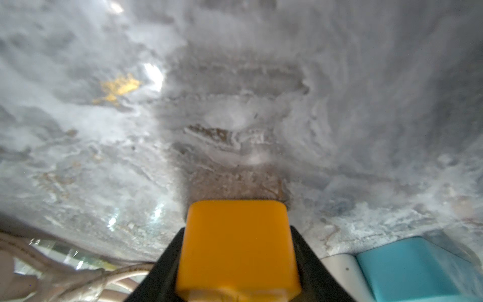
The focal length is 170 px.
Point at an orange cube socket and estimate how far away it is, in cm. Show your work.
Position in the image: (239, 264)
Edges: (181, 251), (294, 251)
Size in pixels = 294 - 181 = 113 px
True size ≈ 4.6 cm
Distance = focal length * true size / size in pixels = 170 * 4.6 / 113 = 6.9 cm
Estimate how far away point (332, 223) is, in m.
0.103
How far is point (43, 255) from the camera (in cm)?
10.8
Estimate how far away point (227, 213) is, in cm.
7.5
